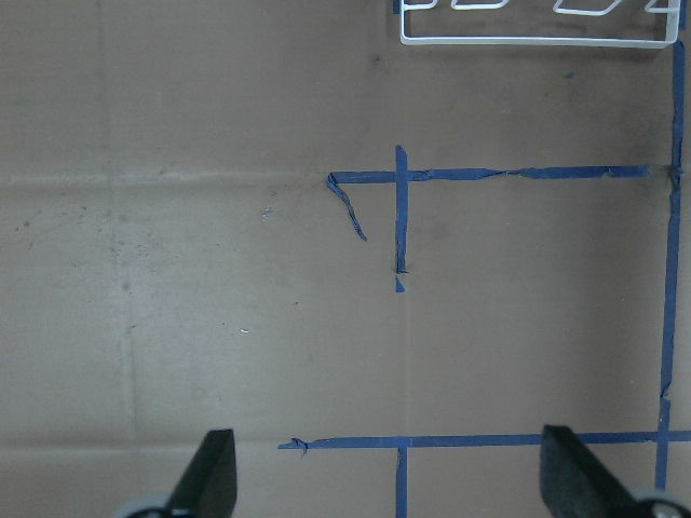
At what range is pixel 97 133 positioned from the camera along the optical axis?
431 millimetres

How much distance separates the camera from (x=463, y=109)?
42.9 cm

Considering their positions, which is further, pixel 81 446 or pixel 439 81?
pixel 81 446

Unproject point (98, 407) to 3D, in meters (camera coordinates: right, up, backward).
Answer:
(-0.227, -0.135, -0.456)

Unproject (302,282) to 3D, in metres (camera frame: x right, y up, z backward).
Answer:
(-0.040, -0.021, -0.444)

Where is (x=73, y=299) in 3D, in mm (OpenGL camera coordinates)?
(-243, -36, -446)

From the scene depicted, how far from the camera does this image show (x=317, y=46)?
0.424 meters

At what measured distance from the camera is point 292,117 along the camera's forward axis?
43.0 centimetres

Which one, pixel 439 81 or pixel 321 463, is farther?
pixel 321 463

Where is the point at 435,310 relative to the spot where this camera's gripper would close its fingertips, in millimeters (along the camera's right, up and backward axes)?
(66, 12, -287)

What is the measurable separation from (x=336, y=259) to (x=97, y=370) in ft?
0.781

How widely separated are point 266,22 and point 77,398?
37.3cm

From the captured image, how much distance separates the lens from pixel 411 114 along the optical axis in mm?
430

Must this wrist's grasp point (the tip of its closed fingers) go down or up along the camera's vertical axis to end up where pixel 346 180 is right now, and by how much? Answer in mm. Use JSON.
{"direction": "up", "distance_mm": 126}

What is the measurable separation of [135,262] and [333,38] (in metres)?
0.258

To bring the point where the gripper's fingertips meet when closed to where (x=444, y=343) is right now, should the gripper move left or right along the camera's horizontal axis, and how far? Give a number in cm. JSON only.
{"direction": "right", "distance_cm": 7.5}

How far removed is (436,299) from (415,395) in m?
0.090

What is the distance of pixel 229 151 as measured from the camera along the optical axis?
0.433 meters

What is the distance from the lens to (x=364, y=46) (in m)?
0.424

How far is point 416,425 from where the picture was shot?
0.458 metres

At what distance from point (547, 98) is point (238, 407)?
385 mm

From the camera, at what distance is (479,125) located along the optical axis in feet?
1.413

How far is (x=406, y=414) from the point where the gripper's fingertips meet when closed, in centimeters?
31.1

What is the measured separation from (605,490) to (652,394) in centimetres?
41.5
